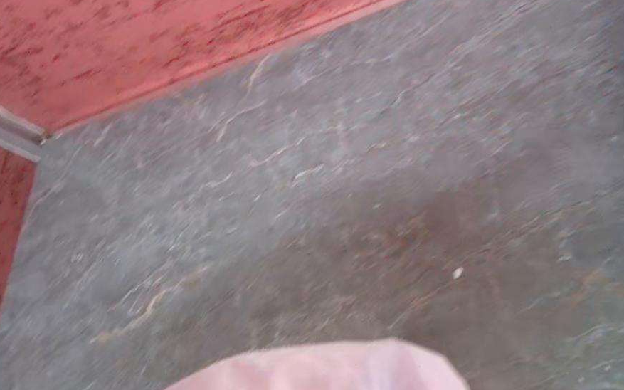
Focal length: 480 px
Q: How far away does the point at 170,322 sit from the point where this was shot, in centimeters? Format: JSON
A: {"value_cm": 52}
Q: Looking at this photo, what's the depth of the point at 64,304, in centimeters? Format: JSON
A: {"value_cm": 64}
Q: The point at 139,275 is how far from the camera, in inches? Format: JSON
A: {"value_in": 23}
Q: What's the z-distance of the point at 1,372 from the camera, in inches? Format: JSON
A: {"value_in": 26}
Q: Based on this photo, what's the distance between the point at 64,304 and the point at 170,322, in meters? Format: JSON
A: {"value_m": 0.20}
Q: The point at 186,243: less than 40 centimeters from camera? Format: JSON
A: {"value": false}
